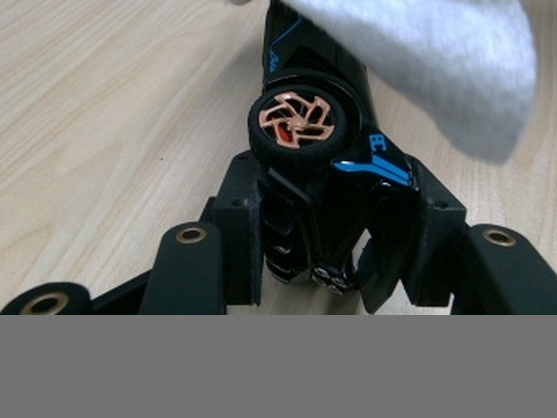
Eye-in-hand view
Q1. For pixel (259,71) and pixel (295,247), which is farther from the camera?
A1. pixel (259,71)

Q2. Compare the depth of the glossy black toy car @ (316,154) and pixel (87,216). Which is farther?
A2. pixel (87,216)

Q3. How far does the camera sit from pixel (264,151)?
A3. about 7.7cm

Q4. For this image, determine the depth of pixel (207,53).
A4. about 19.4cm

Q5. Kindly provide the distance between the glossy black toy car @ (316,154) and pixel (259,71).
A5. about 12.0cm

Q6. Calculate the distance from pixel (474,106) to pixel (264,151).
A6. about 4.8cm

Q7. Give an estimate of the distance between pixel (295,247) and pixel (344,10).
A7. about 5.6cm

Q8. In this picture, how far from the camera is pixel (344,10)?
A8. about 8.2cm

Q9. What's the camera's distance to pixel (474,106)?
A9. about 7.7cm

